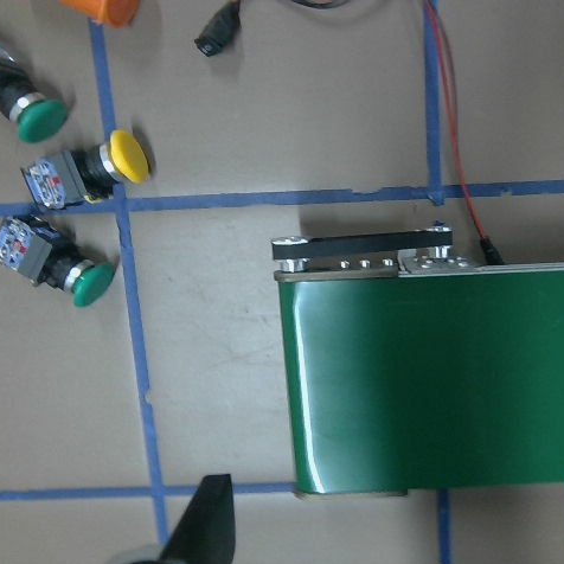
In the gripper frame, the yellow button at pixel 126,153's up/down displacement from the approach line is 12.5 cm up.
